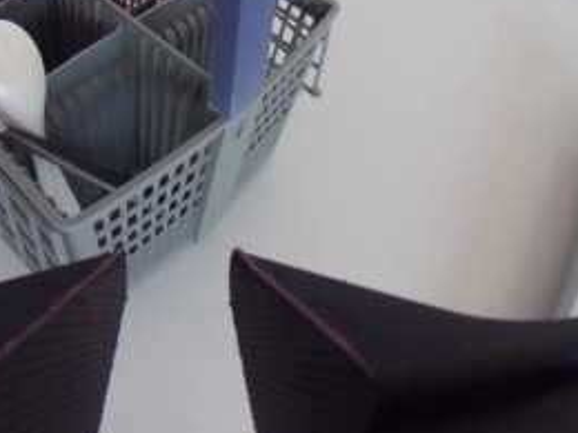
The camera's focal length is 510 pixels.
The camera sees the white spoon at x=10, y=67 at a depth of 5.8in.
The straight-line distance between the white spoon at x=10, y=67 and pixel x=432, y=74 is 12.4in.
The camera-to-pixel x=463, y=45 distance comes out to 15.9in.
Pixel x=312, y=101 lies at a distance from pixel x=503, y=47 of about 8.5in.
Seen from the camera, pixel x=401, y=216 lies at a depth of 12.2in.
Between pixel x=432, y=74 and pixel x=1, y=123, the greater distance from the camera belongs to pixel x=432, y=74.
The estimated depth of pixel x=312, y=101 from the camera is 13.1in.
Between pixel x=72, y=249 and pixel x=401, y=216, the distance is 8.3in.
